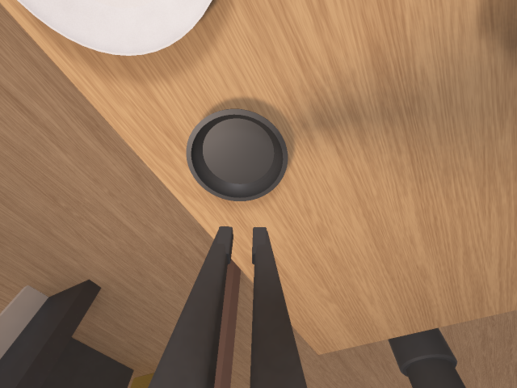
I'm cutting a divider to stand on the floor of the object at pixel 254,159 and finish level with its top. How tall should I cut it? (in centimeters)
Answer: 1.3cm.
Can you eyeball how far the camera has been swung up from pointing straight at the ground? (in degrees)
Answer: 34 deg.
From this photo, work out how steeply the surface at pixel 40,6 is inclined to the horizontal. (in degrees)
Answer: 34 deg.
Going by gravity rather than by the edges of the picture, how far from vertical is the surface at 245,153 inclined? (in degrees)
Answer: 90 deg.
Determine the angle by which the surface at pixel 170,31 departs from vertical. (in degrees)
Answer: 57 deg.
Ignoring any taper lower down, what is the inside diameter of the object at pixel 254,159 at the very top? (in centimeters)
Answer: 7.8cm.
